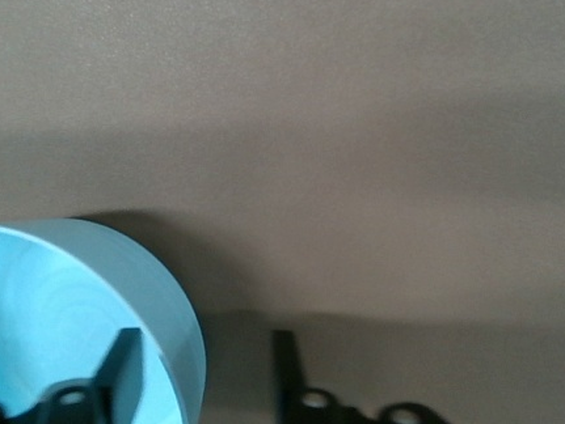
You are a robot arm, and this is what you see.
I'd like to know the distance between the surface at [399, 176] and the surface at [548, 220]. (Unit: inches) 1.7
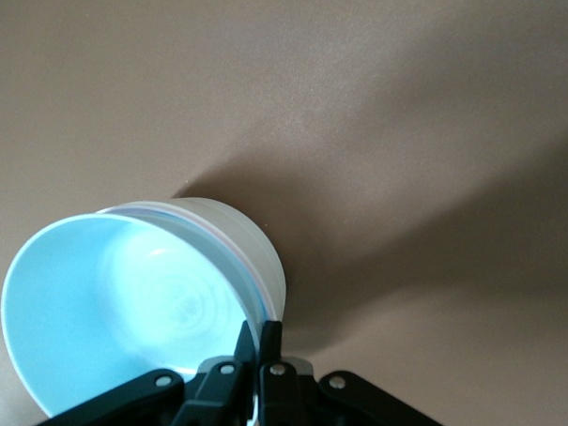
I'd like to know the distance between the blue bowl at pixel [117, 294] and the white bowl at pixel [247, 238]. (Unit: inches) 3.2
